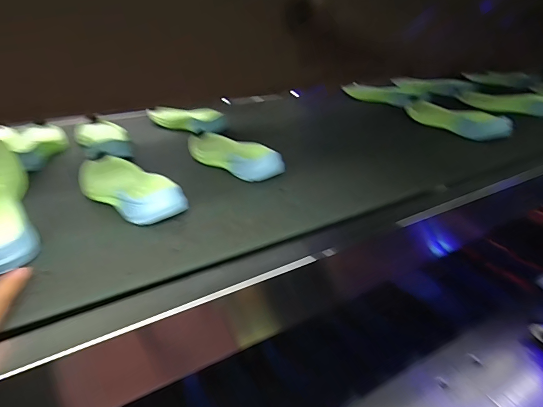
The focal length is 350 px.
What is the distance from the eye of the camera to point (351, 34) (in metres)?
1.024

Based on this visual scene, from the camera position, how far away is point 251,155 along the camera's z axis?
60.3cm

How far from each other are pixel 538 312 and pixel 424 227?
335mm

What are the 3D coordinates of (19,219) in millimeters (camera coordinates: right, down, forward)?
(-300, 19, 415)

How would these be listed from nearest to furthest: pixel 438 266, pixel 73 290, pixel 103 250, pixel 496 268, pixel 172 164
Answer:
pixel 73 290
pixel 103 250
pixel 172 164
pixel 438 266
pixel 496 268

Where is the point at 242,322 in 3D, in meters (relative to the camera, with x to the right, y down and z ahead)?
(-0.065, 0.269, 0.787)

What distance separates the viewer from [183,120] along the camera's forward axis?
83.8 centimetres

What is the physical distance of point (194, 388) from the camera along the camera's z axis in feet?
2.343

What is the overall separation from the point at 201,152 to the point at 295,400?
1.816 ft

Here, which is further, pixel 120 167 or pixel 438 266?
pixel 438 266

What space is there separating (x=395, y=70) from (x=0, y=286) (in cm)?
124.6

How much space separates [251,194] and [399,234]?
0.556 meters

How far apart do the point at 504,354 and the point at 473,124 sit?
1.821 ft

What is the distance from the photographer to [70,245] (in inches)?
17.08

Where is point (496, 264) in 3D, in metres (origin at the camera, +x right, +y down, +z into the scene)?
(0.816, 0.222, 1.267)

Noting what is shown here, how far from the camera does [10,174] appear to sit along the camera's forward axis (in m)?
0.468

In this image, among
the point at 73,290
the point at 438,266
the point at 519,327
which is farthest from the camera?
the point at 438,266

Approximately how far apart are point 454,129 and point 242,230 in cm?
77.0

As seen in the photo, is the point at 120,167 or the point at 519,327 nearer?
the point at 120,167

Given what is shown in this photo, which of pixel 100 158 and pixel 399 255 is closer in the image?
pixel 100 158

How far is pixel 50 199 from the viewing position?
0.531 metres

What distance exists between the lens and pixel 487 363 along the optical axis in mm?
772

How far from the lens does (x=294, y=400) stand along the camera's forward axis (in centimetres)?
74.0
